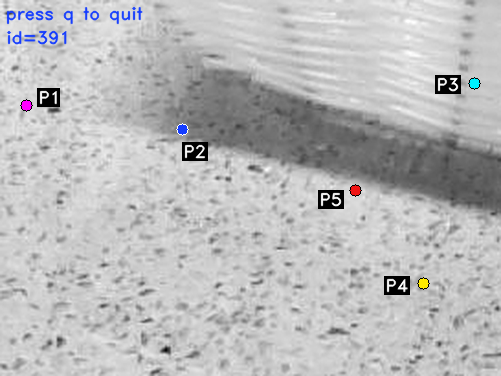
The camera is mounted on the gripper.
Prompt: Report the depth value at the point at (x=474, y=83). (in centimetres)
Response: 21.0 cm.

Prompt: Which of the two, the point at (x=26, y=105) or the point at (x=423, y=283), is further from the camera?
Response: The point at (x=26, y=105).

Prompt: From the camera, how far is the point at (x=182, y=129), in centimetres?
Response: 25.1 cm.

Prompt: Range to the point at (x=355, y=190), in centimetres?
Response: 23.0 cm.

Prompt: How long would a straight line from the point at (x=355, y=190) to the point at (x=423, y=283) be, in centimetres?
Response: 3.8 cm.

